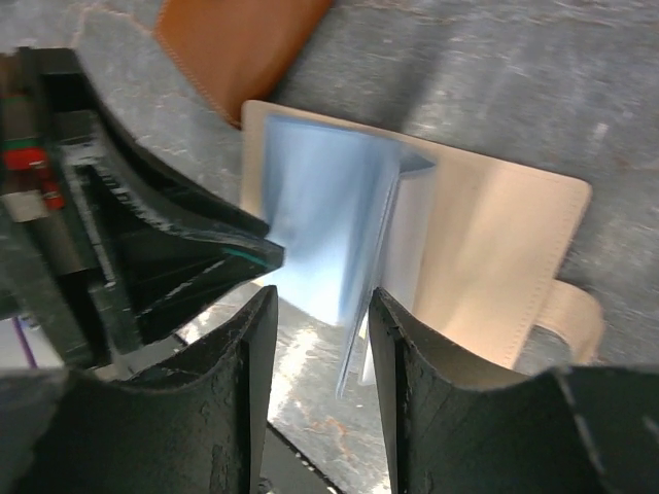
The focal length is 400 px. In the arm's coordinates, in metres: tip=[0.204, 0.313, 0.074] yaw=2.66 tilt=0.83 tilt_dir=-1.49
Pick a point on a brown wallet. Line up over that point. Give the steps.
Brown wallet: at (234, 46)
Spot straight below the gripper: (366, 271)
Offset right in the picture ~ -0.073 m
Offset up in the picture ~ 0.104 m
Picture right, in the arm's axes = (cos(yaw), sin(yaw)) = (cos(2.66), sin(2.66)) = (-0.886, 0.463)
Picture up, in the arm's axes = (-sin(yaw), cos(yaw)) = (-0.463, -0.886)
Move = offset right * picture right + offset up * picture up = -0.073 * (-0.886, 0.463) + 0.104 * (-0.463, -0.886) = (0.017, -0.126) m
Target = tip + move = (0.204, 0.313) + (0.017, -0.126) = (0.221, 0.187) m
Distance to move = sqrt(0.017**2 + (-0.126)**2) = 0.127 m
Already lined up (within 0.02 m)? 0.127 >= 0.02, so no
